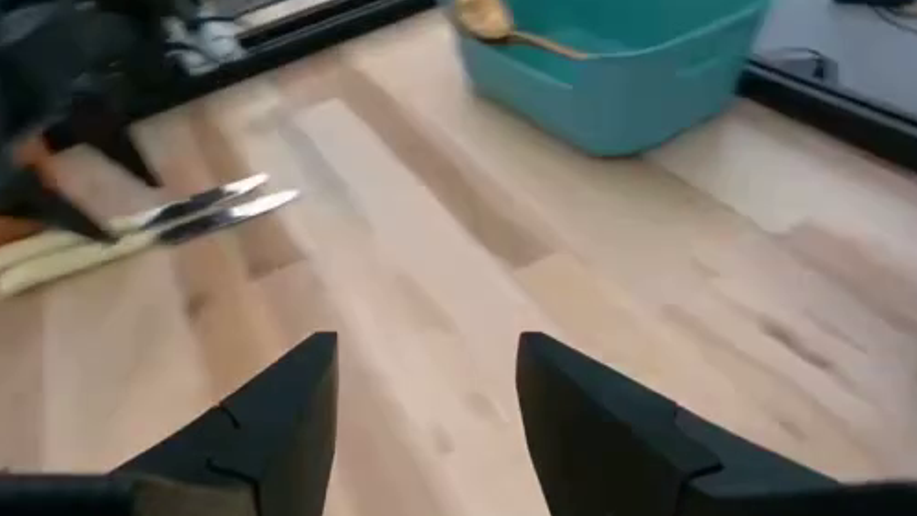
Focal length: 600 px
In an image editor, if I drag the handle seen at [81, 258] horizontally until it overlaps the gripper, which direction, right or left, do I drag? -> Right
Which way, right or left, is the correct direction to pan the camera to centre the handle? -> Left
